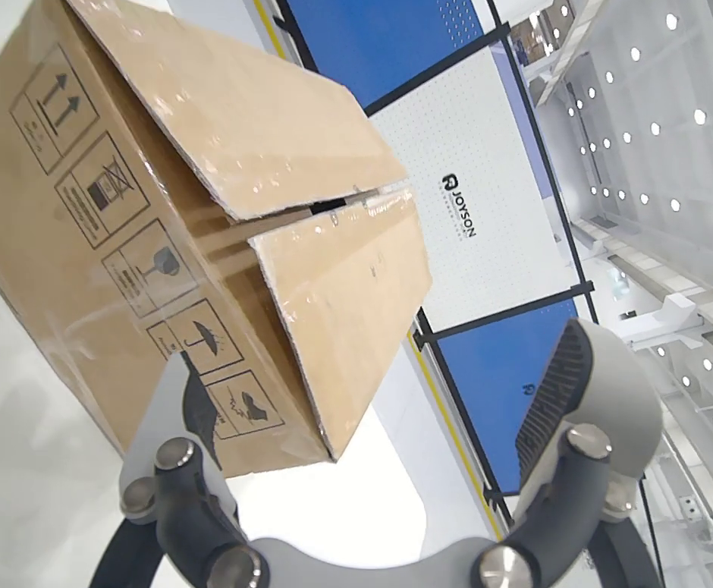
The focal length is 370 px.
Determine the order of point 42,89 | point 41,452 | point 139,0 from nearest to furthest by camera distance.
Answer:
point 42,89 < point 41,452 < point 139,0

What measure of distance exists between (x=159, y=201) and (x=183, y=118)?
0.126 feet

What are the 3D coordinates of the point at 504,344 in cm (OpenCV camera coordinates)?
(98.9, 38.3, 242.4)

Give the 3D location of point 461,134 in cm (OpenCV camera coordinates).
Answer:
(61.0, -92.6, 218.0)

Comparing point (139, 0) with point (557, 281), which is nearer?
point (139, 0)

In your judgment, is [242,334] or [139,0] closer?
[242,334]

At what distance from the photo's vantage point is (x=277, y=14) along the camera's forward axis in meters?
2.335

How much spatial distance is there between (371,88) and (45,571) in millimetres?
2514

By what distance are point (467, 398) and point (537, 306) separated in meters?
0.862

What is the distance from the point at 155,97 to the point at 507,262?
236.0 cm

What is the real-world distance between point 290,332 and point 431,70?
2.390 m

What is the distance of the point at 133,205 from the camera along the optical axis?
161 mm

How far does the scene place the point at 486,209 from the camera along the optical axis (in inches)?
88.35

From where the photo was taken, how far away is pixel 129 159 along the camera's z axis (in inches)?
6.04

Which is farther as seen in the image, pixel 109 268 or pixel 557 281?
pixel 557 281

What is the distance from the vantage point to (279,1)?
2.314 meters

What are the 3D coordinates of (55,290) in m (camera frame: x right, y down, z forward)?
(-0.161, 0.000, 0.204)

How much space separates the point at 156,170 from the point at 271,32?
8.292ft

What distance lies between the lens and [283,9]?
2.319m

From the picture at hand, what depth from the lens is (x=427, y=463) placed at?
2.042m

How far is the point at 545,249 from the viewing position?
7.137ft

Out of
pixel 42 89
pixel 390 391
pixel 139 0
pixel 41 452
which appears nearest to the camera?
pixel 42 89

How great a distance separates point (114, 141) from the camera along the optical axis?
153mm
